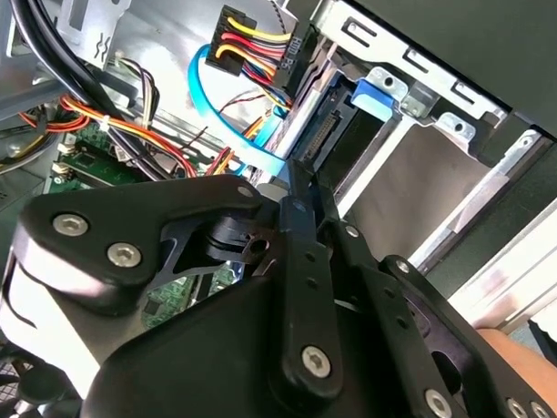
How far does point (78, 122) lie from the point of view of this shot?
27.1 cm
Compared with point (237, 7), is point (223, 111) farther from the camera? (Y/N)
Y
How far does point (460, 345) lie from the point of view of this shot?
9.5 cm
